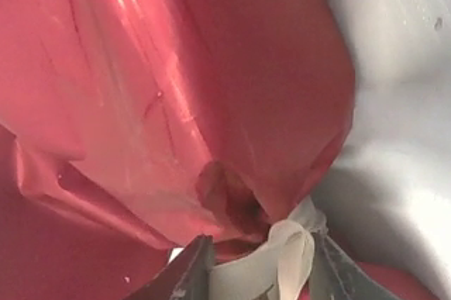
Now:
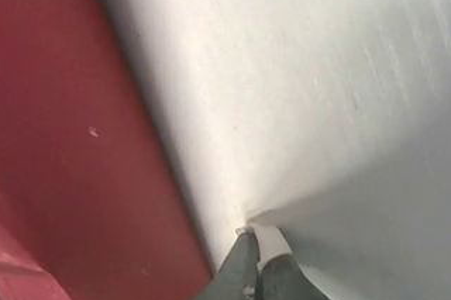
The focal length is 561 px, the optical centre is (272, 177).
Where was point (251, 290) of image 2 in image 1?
on the gripper
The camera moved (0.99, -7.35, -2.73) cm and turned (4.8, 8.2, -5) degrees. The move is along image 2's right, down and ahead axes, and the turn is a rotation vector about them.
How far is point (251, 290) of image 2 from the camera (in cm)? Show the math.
Match in image 1: it moves with the camera, so can't triangulate
Estimated depth: about 10.4 cm
